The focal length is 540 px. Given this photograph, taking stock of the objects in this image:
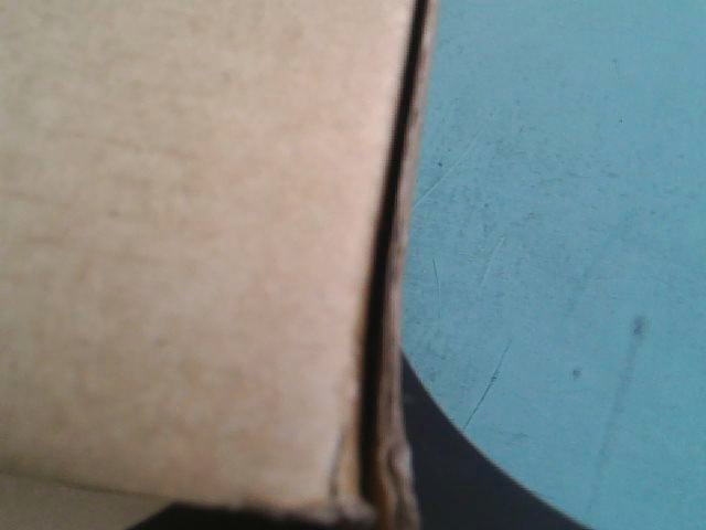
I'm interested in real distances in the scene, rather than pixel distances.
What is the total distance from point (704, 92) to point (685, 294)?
11.7cm

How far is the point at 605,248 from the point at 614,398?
7.0cm

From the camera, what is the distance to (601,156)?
0.929ft

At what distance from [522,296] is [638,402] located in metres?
0.066

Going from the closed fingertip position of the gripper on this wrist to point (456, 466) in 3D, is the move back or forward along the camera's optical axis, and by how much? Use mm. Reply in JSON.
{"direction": "back", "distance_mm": 48}

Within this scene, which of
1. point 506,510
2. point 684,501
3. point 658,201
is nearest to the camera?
point 506,510

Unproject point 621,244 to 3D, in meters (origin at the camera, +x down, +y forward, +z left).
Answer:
(0.002, 0.268, -0.132)

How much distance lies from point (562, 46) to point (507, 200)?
10.0 centimetres

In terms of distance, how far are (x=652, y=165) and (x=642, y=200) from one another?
0.85 inches

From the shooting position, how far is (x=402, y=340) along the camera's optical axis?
24.9 centimetres

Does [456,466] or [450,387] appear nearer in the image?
[456,466]

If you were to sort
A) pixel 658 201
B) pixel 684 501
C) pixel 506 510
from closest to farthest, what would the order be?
pixel 506 510
pixel 684 501
pixel 658 201

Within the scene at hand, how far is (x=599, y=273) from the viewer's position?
0.262m

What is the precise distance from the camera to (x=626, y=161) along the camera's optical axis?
11.12 inches

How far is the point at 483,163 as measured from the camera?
279 mm

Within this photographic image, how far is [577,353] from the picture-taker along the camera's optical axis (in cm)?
25.0

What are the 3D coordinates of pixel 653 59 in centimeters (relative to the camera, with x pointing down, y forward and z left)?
(-10.0, 30.4, -16.7)

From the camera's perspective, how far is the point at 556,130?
0.287 meters

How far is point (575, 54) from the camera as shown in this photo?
30.3cm

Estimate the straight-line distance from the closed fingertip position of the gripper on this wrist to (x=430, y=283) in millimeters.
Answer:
141

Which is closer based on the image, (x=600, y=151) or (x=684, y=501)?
(x=684, y=501)

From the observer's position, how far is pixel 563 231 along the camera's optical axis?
0.269 m

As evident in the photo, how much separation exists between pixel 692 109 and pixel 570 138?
7.0cm

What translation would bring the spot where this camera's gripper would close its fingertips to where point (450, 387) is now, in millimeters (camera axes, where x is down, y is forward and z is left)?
(33, 120, -43)

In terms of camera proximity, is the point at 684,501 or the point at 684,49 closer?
the point at 684,501

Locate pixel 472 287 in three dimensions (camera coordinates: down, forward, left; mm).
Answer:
(23, 258, -57)

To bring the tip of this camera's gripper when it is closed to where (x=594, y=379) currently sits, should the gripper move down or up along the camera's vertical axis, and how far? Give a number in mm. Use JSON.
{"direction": "down", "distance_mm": 30}
